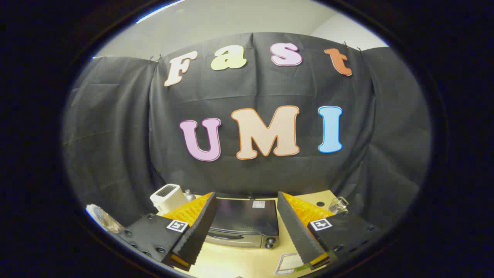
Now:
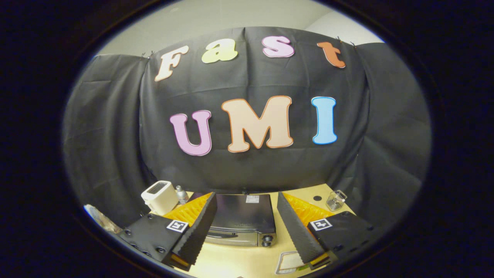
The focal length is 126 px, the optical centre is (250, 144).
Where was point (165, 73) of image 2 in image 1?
[175, 78]
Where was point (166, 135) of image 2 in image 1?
[176, 140]
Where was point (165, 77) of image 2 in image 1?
[175, 83]
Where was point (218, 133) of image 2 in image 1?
[227, 140]
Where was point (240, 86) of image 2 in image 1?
[249, 95]
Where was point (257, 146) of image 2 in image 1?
[265, 154]
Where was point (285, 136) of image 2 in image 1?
[292, 145]
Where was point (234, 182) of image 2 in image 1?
[241, 187]
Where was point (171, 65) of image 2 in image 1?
[180, 70]
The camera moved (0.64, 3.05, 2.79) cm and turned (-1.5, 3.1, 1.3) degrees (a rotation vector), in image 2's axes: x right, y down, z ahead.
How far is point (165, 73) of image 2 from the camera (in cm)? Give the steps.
Match in image 1: (175, 78)
Lens distortion: too large to triangulate
Estimated depth ≈ 58.9 cm
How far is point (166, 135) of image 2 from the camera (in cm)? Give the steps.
Match in image 1: (176, 140)
Lens distortion: too large to triangulate
Estimated depth ≈ 69.9 cm
